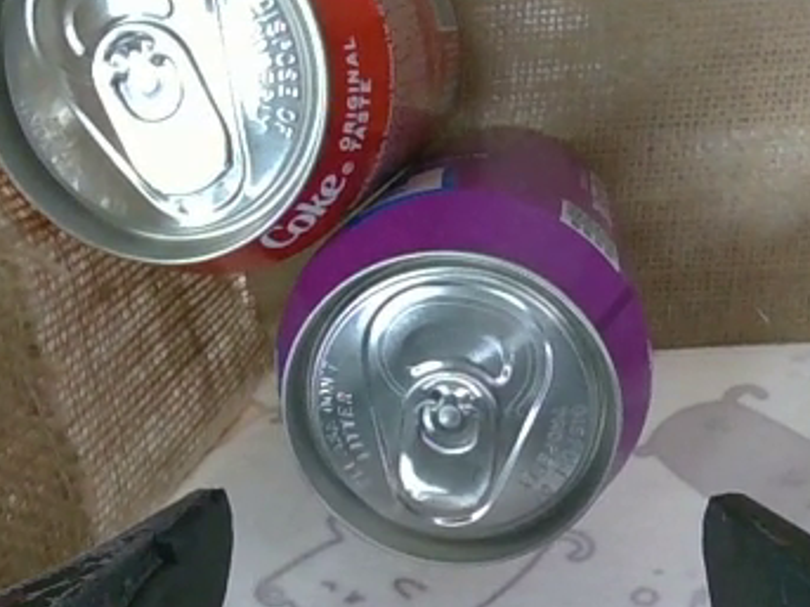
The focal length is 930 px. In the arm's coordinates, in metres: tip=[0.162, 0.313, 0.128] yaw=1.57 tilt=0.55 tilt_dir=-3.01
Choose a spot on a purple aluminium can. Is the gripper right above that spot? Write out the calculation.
Purple aluminium can: at (468, 367)
Where the gripper would land: (469, 485)
Error right in the picture ≈ 0.000 m
Error up in the picture ≈ 0.021 m
Picture right, in the arm's axes = (cos(yaw), sin(yaw)) = (cos(1.57), sin(1.57)) = (0.001, 1.000)
Picture up, in the arm's axes = (-sin(yaw), cos(yaw)) = (-1.000, 0.001)
Move = error right · picture right + error up · picture up = 0.000 · (0.001, 1.000) + 0.021 · (-1.000, 0.001) = (-0.021, 0.000) m
New position = tip + move = (0.162, 0.313) + (-0.021, 0.000) = (0.141, 0.313) m
Length of the move = √((-0.021)² + 0.000²) = 0.021 m
Lined up (within 0.02 m)? 0.021 ≥ 0.02, so no
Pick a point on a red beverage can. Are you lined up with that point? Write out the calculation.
Red beverage can: at (211, 55)
Where the gripper would land: (469, 485)
Error right in the picture ≈ -0.036 m
Error up in the picture ≈ 0.066 m
Picture right, in the arm's axes = (cos(yaw), sin(yaw)) = (cos(1.57), sin(1.57)) = (0.001, 1.000)
Picture up, in the arm's axes = (-sin(yaw), cos(yaw)) = (-1.000, 0.001)
Move = error right · picture right + error up · picture up = -0.036 · (0.001, 1.000) + 0.066 · (-1.000, 0.001) = (-0.066, -0.036) m
New position = tip + move = (0.162, 0.313) + (-0.066, -0.036) = (0.096, 0.277) m
Length of the move = √((-0.066)² + (-0.036)²) = 0.075 m
Lined up (within 0.02 m)? 0.075 ≥ 0.02, so no
